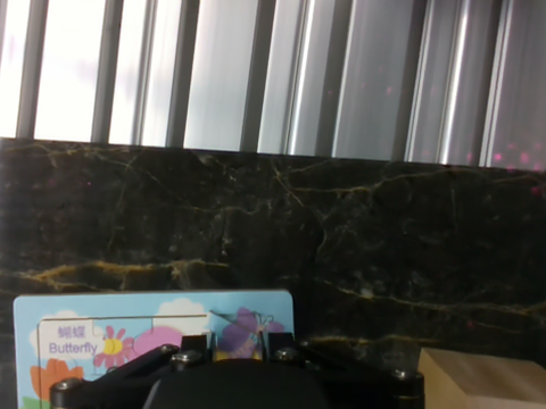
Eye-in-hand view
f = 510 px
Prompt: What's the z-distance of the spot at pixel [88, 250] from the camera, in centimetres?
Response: 27.1 cm

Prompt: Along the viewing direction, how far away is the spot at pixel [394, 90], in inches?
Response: 10.7 in

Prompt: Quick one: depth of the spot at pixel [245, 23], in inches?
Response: 10.6 in

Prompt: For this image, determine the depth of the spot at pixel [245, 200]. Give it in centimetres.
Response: 27.2 cm

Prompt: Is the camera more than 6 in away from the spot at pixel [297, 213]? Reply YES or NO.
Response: YES

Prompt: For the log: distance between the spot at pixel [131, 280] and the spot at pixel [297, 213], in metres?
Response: 0.096 m

